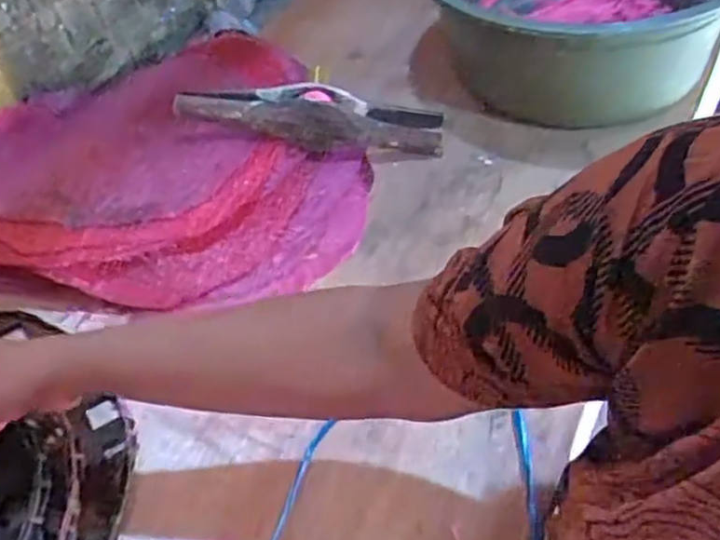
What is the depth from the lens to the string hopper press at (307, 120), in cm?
87.8
